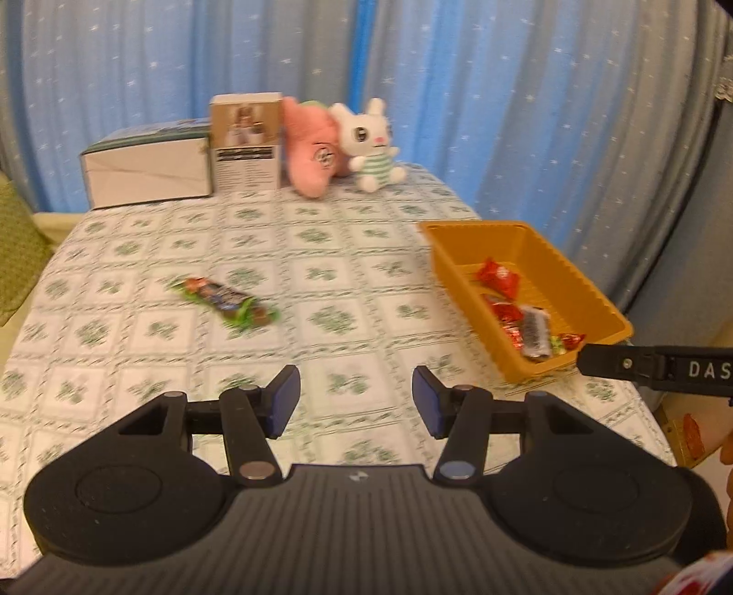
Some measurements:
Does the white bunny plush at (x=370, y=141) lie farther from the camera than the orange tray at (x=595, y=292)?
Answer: yes
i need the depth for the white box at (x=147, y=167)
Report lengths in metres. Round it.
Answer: 0.52 metres
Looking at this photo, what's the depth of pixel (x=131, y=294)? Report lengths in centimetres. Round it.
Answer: 38 centimetres
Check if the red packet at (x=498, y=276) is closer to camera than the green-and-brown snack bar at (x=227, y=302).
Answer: no
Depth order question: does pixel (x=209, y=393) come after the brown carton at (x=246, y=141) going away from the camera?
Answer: no
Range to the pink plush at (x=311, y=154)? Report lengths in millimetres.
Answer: 619 millimetres
